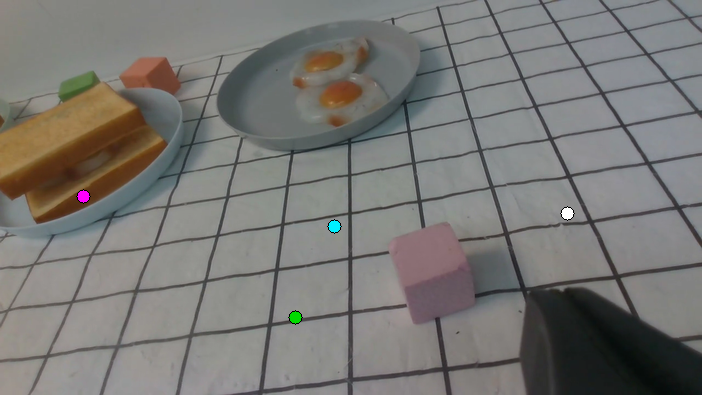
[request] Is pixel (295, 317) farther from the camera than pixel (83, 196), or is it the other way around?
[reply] pixel (83, 196)
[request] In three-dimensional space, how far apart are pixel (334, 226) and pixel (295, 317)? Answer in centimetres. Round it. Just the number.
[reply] 7
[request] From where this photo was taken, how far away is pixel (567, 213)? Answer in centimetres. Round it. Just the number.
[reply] 30
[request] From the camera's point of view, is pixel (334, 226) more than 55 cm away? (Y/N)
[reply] N
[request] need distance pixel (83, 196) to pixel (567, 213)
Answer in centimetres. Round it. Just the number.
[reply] 36
